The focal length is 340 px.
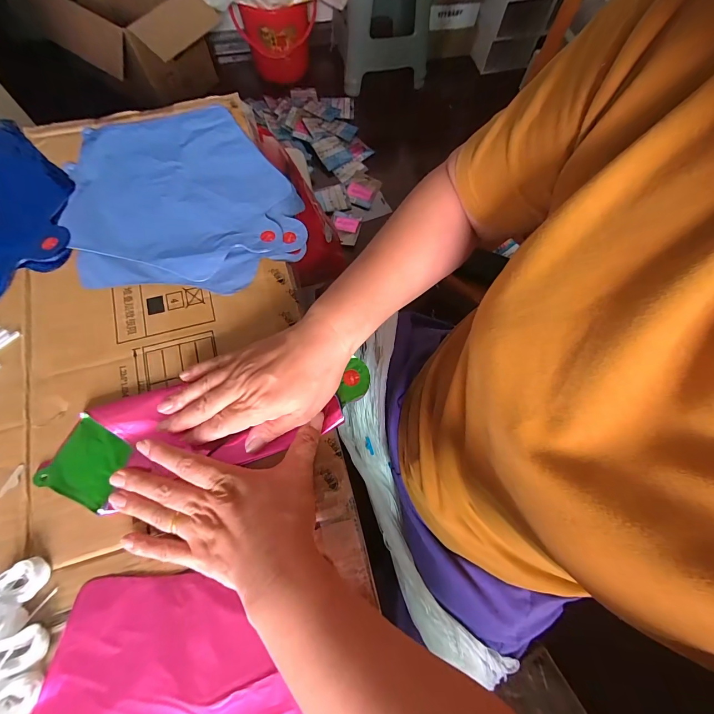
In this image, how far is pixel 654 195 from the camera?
15.1 centimetres

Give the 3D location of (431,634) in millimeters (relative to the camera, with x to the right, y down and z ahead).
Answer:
(89, 330, 408)

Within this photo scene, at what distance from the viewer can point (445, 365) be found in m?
0.362

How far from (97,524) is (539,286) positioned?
36.4 centimetres

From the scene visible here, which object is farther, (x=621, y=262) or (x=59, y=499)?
(x=59, y=499)

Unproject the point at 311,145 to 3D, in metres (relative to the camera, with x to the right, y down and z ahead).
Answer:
(-0.190, -0.891, 1.445)

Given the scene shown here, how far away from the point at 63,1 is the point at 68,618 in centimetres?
185.7

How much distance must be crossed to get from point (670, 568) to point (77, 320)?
45.5 centimetres

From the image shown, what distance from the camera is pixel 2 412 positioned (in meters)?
0.296

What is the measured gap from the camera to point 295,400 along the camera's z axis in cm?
26.5

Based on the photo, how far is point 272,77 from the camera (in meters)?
1.657

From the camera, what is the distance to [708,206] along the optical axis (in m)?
0.136

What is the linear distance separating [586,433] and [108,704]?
13.97 inches

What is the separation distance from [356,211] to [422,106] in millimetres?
953

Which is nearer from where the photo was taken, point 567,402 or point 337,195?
point 567,402

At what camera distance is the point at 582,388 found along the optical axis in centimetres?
17.6

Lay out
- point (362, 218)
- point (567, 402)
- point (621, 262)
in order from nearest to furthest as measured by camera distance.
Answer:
point (621, 262) → point (567, 402) → point (362, 218)

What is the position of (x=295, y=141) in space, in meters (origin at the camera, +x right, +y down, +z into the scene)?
(-0.255, -0.895, 1.425)

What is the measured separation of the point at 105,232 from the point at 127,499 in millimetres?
273

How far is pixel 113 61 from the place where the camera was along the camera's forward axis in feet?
4.420

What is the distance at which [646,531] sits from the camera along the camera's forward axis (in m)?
0.153

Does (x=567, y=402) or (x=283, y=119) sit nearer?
(x=567, y=402)

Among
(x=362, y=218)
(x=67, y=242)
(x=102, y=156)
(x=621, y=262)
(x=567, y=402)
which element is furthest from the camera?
(x=362, y=218)
